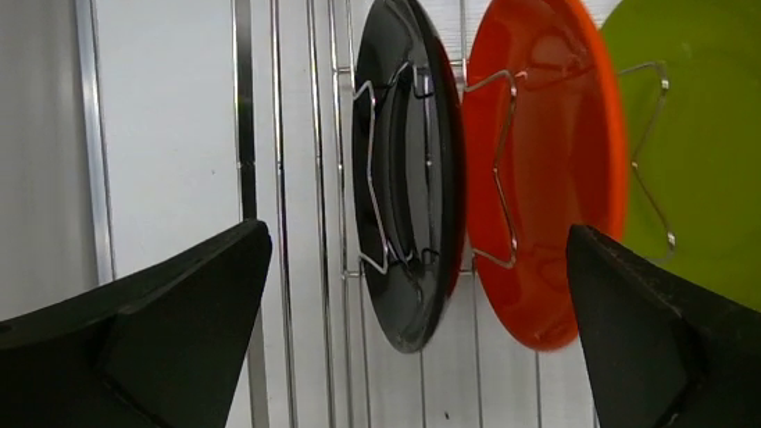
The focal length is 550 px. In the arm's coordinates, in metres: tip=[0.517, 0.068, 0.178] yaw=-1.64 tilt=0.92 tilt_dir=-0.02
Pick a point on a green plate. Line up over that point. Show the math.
Green plate: at (747, 156)
Where the gripper would land: (447, 212)
Offset right in the image ≈ 0.113 m
Offset up in the image ≈ 0.025 m
Image right, in the arm's axes = (cos(yaw), sin(yaw)) = (cos(-1.64), sin(-1.64)) = (-0.069, -0.998)
Image up, in the arm's axes = (-sin(yaw), cos(yaw)) = (0.998, -0.069)
Move = offset right * image right + offset up * image up = 0.113 * (-0.069, -0.998) + 0.025 * (0.998, -0.069) = (0.017, -0.114) m
Goal = tip + move = (0.517, 0.068) + (0.017, -0.114) = (0.534, -0.046) m
Distance to move = sqrt(0.017^2 + (-0.114)^2) = 0.115 m
Lined up already (within 0.02 m)? 0.115 >= 0.02, so no
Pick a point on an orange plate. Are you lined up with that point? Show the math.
Orange plate: at (565, 159)
Where the gripper would land: (447, 212)
Offset right in the image ≈ 0.048 m
Offset up in the image ≈ 0.023 m
Image right, in the arm's axes = (cos(yaw), sin(yaw)) = (cos(-1.64), sin(-1.64)) = (-0.069, -0.998)
Image up, in the arm's axes = (-sin(yaw), cos(yaw)) = (0.998, -0.069)
Move = offset right * image right + offset up * image up = 0.048 * (-0.069, -0.998) + 0.023 * (0.998, -0.069) = (0.020, -0.049) m
Goal = tip + move = (0.517, 0.068) + (0.020, -0.049) = (0.537, 0.019) m
Distance to move = sqrt(0.020^2 + (-0.049)^2) = 0.053 m
Lined up (within 0.02 m)? 0.053 >= 0.02, so no
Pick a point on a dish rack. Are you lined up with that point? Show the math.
Dish rack: at (477, 418)
Where the gripper would land: (447, 212)
Offset right in the image ≈ 0.016 m
Offset up in the image ≈ -0.117 m
Image right, in the arm's axes = (cos(yaw), sin(yaw)) = (cos(-1.64), sin(-1.64)) = (-0.069, -0.998)
Image up, in the arm's axes = (-sin(yaw), cos(yaw)) = (0.998, -0.069)
Move = offset right * image right + offset up * image up = 0.016 * (-0.069, -0.998) + (-0.117) * (0.998, -0.069) = (-0.118, -0.008) m
Goal = tip + move = (0.517, 0.068) + (-0.118, -0.008) = (0.399, 0.060) m
Distance to move = sqrt((-0.118)^2 + (-0.008)^2) = 0.118 m
Lined up (within 0.02 m)? 0.118 >= 0.02, so no
